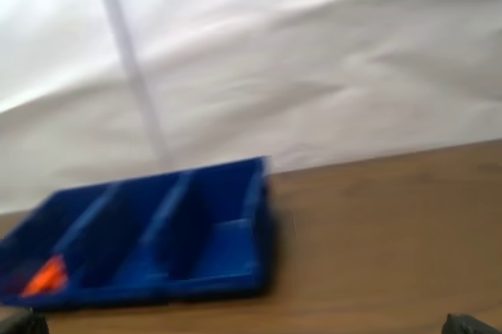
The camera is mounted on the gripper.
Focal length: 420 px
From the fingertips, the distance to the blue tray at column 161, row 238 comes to 31.9 centimetres.
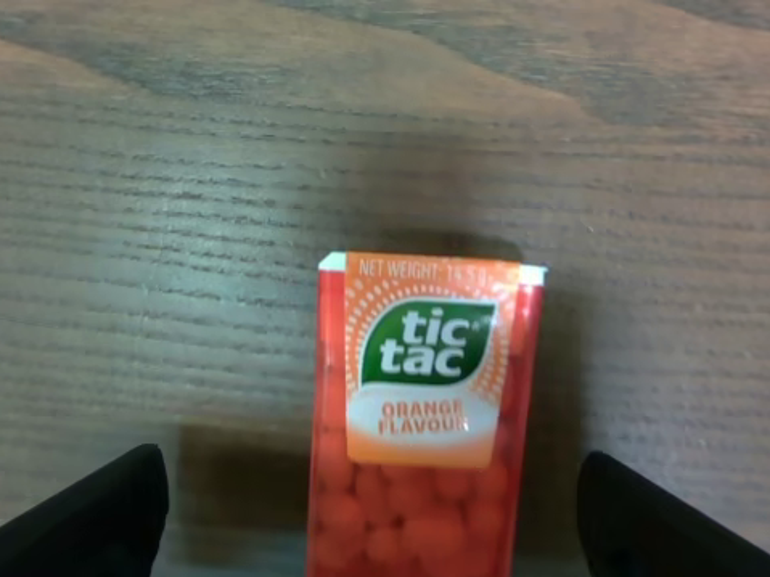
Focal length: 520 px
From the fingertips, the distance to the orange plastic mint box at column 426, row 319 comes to 3.6 centimetres.
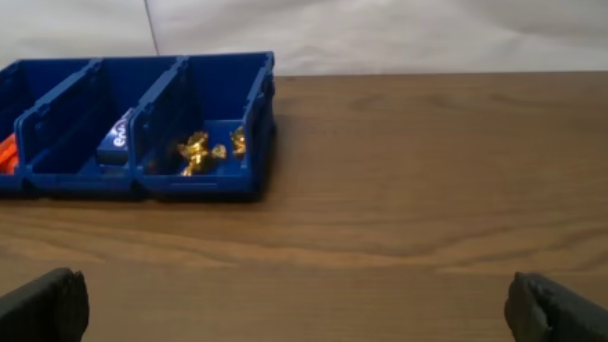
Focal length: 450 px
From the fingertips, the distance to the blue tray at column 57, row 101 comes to 38.9 centimetres.
